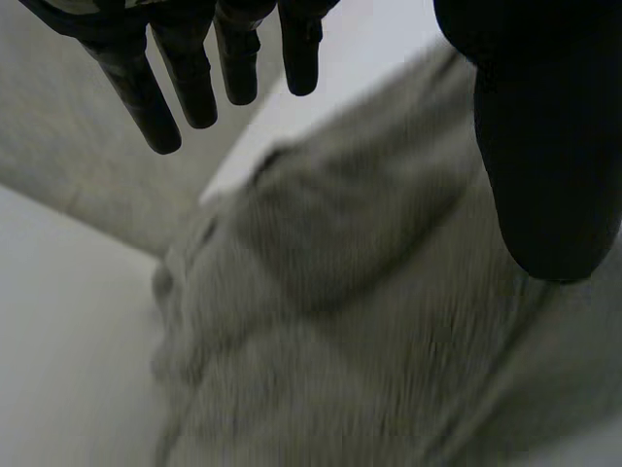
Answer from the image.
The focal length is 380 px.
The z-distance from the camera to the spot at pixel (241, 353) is 18.0 cm.
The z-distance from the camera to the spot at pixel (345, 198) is 20.8 cm.
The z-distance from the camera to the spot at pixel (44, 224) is 44.0 cm.
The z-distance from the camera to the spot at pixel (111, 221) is 52.1 cm.
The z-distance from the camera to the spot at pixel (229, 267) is 19.6 cm.
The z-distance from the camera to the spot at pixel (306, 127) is 37.5 cm.
